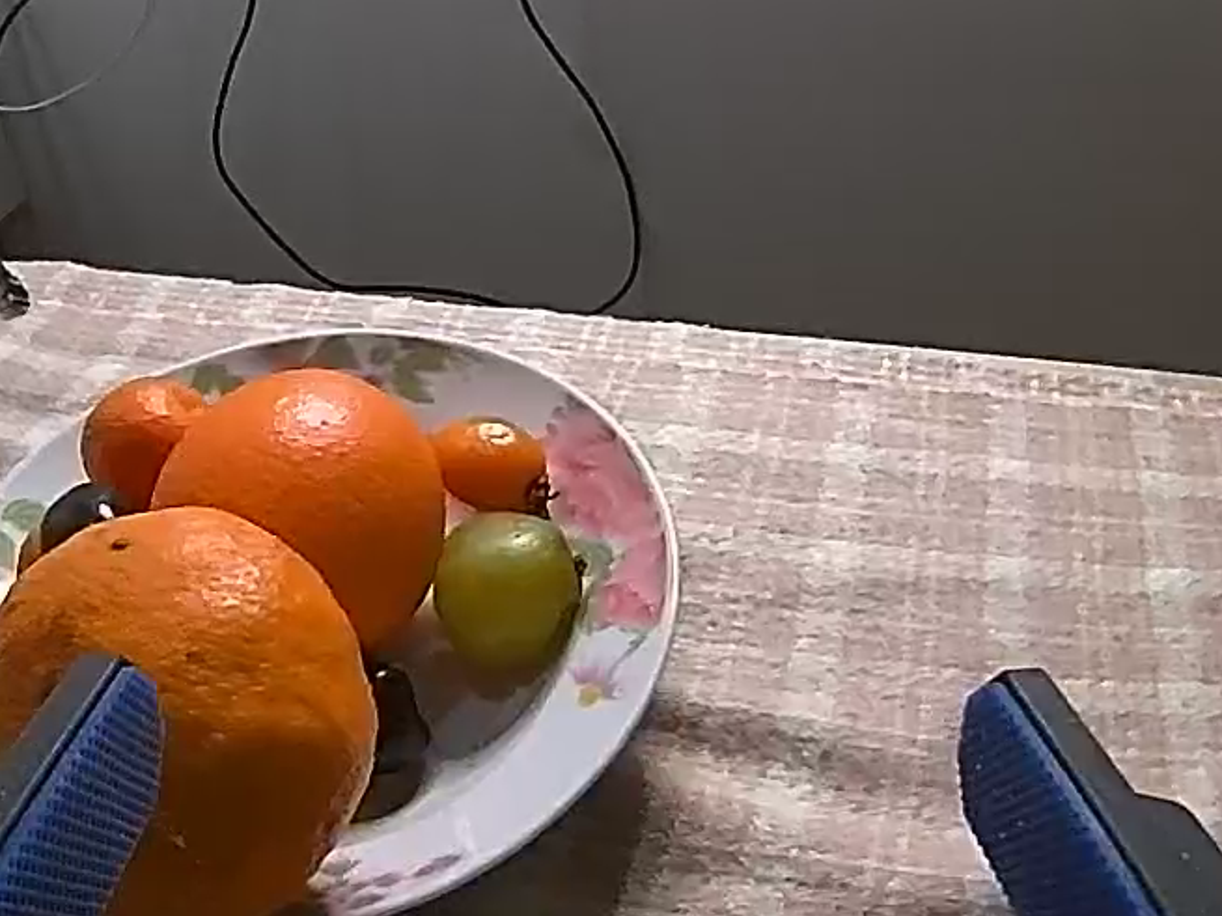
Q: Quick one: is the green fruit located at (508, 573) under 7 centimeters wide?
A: Yes
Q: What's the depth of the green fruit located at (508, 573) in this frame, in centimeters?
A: Approximately 24.4 centimeters
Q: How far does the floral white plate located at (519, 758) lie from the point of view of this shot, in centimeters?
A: Approximately 22.4 centimeters
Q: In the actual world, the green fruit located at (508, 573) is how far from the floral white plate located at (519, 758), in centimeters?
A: Approximately 4.1 centimeters
